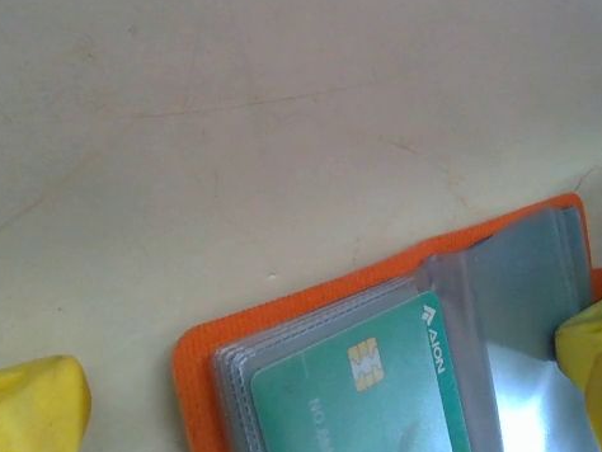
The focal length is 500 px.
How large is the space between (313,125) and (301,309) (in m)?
0.05

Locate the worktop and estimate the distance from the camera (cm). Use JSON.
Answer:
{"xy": [238, 81], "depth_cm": 11.8}

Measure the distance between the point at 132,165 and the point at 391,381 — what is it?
79 mm

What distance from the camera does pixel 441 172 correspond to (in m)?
0.15

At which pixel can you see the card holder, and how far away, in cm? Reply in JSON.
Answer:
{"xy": [302, 316], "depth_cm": 12.3}

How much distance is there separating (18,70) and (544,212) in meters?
0.15

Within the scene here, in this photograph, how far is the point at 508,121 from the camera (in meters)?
0.16

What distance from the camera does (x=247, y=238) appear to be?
12.1 cm

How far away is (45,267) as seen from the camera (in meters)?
0.10

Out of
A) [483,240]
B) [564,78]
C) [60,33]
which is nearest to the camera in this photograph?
[60,33]

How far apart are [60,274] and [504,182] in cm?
12.9

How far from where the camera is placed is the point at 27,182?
101mm

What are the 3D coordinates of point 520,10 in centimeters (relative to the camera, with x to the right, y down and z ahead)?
(7.3, -7.2, 15.8)

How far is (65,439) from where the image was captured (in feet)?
0.30

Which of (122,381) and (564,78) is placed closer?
(122,381)

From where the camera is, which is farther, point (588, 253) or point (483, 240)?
point (588, 253)

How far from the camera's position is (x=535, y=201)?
0.17 m

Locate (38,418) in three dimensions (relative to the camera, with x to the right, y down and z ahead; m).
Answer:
(-0.042, 0.031, 0.085)

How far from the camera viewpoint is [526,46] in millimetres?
160
